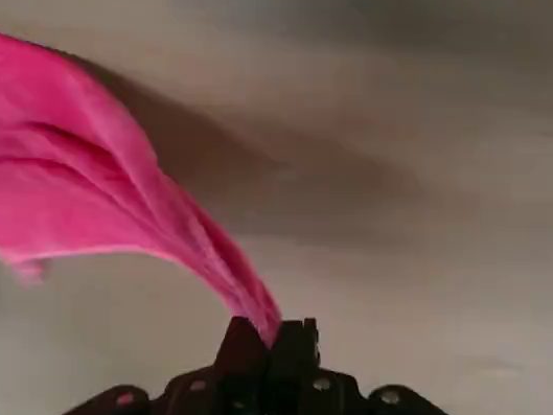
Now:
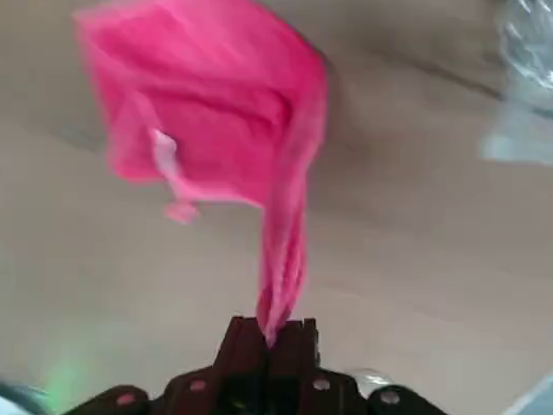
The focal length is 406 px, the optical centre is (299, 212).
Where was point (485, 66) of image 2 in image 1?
out of view
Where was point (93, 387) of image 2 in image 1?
out of view
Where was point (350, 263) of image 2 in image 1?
[506, 340]
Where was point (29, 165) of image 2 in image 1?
[137, 280]
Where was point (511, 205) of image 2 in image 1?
out of view
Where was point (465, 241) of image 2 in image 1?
out of view
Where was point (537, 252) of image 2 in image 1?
out of view
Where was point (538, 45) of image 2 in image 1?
out of view
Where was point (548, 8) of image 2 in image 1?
out of view
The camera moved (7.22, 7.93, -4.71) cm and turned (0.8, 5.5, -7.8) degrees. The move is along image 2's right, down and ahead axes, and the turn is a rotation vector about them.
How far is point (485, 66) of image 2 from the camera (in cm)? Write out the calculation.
In image 1: out of view, so can't triangulate
Depth by eye: about 28.0 cm
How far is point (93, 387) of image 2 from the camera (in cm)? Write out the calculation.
In image 1: out of view, so can't triangulate
Depth by eye: about 53.8 cm
